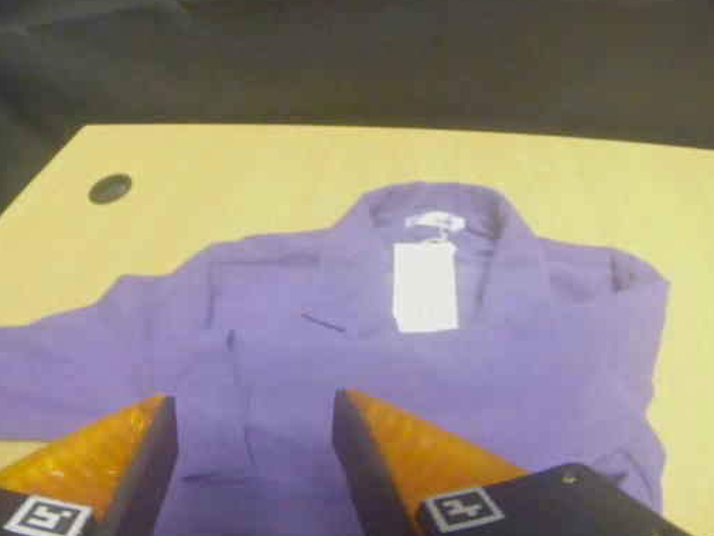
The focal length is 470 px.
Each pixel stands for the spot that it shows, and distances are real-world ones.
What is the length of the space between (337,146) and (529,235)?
25.1 centimetres

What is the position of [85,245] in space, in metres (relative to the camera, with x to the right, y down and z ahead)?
(-0.264, -0.018, 0.385)

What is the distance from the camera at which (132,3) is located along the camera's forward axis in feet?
1.336

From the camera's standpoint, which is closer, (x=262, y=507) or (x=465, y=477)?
(x=465, y=477)

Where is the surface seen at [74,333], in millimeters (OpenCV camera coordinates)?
(-224, 70, 313)

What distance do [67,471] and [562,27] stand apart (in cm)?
54.2

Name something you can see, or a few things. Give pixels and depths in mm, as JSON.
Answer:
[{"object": "white tag", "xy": [426, 284], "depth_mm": 356}, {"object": "wooden table", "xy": [245, 161], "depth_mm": 480}, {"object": "purple garment", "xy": [272, 354], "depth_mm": 307}]

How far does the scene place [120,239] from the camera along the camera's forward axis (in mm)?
393

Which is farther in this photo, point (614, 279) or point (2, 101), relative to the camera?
point (2, 101)

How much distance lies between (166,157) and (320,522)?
0.462m

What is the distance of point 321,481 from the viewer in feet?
0.796

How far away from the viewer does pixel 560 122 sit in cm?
48.7

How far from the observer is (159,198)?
0.435 m

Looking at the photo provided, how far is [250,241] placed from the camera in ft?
1.235

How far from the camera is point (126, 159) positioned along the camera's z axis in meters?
0.485

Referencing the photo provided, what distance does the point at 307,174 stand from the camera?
463mm

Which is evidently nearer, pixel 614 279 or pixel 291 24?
pixel 614 279

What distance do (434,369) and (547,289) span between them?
11.9 cm
